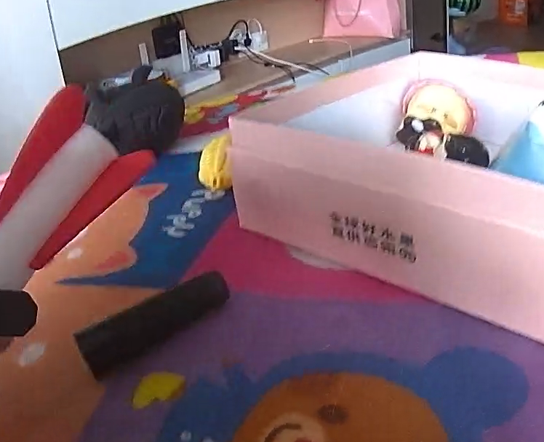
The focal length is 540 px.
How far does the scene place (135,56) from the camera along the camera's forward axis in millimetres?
1757

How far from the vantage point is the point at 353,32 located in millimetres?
2341

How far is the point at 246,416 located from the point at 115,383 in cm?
6.8

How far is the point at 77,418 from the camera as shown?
21.3 centimetres

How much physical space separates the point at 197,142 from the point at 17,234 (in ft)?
0.983

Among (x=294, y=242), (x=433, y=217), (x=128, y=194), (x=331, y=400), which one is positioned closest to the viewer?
(x=331, y=400)

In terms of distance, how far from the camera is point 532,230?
7.49 inches

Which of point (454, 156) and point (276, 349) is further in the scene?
point (454, 156)

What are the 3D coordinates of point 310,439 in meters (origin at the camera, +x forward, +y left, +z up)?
(0.184, -0.012, -0.078)

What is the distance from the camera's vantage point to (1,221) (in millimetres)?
196

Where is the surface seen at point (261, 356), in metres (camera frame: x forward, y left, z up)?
(0.228, 0.005, -0.057)

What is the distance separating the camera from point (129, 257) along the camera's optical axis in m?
0.328

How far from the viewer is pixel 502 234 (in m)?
0.199

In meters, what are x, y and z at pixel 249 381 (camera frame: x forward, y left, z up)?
(0.216, 0.010, -0.065)

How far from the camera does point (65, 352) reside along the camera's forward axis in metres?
0.254

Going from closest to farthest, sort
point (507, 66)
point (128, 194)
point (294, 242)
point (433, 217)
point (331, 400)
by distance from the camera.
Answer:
point (331, 400) → point (433, 217) → point (294, 242) → point (507, 66) → point (128, 194)

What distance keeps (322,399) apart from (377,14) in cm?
233.7

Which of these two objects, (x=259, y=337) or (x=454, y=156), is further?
(x=454, y=156)

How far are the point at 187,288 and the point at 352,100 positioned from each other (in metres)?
0.184

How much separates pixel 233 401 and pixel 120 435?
49 mm

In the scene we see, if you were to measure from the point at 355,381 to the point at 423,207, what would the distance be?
0.256 feet

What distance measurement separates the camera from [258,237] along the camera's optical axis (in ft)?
1.051

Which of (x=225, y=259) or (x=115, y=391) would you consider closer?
(x=115, y=391)
